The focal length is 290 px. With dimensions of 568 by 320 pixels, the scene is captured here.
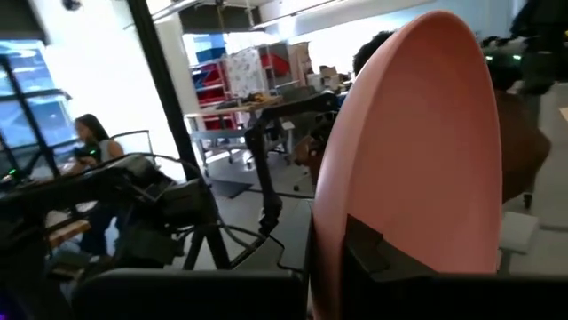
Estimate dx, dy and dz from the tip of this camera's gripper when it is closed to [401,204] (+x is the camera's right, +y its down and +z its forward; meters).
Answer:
(0.052, 0.003, 0.045)

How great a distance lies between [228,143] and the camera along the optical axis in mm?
3237

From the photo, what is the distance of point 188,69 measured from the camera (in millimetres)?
3263

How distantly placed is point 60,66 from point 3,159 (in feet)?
3.22

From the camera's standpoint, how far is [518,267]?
57.82 inches

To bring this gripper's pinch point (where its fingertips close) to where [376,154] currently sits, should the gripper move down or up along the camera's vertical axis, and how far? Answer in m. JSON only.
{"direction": "up", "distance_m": 0.023}

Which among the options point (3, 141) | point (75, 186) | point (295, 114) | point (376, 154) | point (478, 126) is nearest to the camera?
point (376, 154)

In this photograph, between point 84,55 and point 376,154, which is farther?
point 84,55

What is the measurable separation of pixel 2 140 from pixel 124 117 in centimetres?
96.7

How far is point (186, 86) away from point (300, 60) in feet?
4.43

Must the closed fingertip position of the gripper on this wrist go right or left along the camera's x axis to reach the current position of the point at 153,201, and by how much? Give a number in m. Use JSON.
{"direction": "left", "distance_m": 0.198}

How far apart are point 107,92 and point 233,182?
1.59 meters

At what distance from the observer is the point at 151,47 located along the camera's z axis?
1.908 ft

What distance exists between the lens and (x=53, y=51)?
269.6cm

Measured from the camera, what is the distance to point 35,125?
8.129 ft

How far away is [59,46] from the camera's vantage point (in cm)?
270.5

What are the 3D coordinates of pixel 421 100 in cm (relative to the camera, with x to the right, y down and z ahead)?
(7.3, -3.3, 15.5)

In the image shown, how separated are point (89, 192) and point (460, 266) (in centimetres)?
45.0

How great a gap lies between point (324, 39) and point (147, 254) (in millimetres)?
3889

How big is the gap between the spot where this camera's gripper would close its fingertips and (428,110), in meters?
0.10

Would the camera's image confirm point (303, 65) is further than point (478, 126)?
Yes

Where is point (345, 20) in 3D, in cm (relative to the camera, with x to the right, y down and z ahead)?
(77.3, -187.1, 375.7)

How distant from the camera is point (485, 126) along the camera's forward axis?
18.1 cm

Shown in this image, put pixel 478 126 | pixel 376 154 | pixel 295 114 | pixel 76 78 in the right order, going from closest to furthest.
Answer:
pixel 376 154
pixel 478 126
pixel 295 114
pixel 76 78

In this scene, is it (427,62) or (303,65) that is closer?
(427,62)

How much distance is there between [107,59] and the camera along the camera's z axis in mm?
2885

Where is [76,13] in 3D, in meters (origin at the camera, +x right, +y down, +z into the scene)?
(-2.008, -1.419, 2.712)
